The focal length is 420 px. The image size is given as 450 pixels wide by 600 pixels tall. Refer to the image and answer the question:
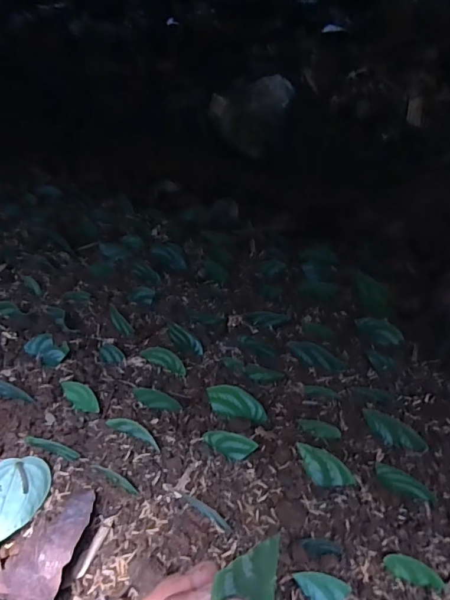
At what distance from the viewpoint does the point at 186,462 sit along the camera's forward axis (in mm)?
333

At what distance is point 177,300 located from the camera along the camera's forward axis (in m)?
0.493

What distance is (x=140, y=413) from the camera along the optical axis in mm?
372

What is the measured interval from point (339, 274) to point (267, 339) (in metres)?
0.140

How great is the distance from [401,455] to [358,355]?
0.363ft

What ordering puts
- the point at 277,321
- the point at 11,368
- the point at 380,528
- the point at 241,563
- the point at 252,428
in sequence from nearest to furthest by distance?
1. the point at 241,563
2. the point at 380,528
3. the point at 252,428
4. the point at 11,368
5. the point at 277,321

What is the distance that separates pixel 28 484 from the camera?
308mm

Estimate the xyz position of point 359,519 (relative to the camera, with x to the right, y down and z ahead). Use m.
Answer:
(0.096, 0.157, 0.299)

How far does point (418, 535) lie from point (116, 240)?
490 millimetres

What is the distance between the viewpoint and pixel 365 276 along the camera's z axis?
1.716 ft

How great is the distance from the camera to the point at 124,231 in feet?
2.035

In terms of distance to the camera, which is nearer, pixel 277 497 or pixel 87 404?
pixel 277 497

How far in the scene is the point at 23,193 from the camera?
677 millimetres

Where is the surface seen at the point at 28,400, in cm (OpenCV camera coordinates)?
(-17.8, 9.1, 37.8)

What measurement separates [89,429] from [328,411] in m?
0.211

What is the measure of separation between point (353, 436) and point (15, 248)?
1.584 ft

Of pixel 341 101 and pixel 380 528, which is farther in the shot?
pixel 341 101

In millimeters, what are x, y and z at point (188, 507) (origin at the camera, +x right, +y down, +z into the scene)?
(-27, 154, 309)

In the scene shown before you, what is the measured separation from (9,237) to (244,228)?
1.084 ft

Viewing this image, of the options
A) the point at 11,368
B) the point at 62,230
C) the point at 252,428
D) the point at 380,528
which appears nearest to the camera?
the point at 380,528

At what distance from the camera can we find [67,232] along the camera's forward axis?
0.599m

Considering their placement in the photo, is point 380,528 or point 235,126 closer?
point 380,528

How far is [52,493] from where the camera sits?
12.36 inches
